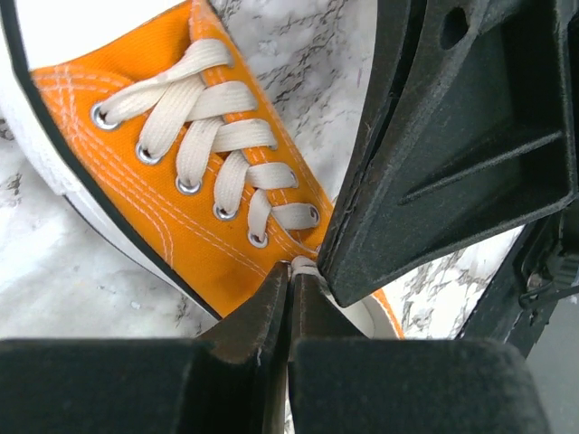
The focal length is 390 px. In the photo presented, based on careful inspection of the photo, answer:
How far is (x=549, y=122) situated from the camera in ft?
0.345

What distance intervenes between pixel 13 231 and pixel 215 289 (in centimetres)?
7.9

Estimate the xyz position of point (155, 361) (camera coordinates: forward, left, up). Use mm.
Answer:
(33, 11, -12)

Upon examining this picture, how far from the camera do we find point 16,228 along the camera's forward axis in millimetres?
154

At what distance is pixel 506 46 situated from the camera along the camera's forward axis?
10.3 cm

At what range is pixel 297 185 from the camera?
15.2 cm

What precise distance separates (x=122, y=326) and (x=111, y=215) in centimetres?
6.2

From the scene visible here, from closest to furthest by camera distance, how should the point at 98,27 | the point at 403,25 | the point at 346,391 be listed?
the point at 346,391, the point at 403,25, the point at 98,27

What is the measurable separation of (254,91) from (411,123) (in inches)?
2.69

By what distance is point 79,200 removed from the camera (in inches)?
5.48

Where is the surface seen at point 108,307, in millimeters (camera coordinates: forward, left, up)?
(174, 78, -40)

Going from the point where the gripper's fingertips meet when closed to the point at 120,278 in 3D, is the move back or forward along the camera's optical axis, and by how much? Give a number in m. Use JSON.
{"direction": "forward", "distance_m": 0.026}

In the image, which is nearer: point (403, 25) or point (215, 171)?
point (403, 25)

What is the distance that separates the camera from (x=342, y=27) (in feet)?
0.763

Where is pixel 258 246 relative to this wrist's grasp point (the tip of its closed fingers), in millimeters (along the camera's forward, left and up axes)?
(5, 14, 9)

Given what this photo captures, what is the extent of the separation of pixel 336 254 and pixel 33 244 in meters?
0.120

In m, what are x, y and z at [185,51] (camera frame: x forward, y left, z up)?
(0.139, 0.036, 0.057)

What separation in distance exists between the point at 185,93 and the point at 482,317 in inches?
13.11

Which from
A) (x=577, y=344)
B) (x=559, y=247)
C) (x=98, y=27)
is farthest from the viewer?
(x=577, y=344)

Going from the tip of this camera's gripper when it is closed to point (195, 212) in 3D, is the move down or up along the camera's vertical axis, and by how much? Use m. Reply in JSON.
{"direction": "up", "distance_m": 0.022}

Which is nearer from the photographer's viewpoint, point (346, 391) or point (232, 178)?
point (346, 391)

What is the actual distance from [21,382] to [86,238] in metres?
0.148

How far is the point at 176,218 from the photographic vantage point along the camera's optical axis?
146 millimetres

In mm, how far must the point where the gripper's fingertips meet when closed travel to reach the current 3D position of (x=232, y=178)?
42

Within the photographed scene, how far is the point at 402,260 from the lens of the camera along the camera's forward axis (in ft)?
0.397

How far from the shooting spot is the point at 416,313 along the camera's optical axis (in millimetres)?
295

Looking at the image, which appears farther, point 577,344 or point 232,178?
point 577,344
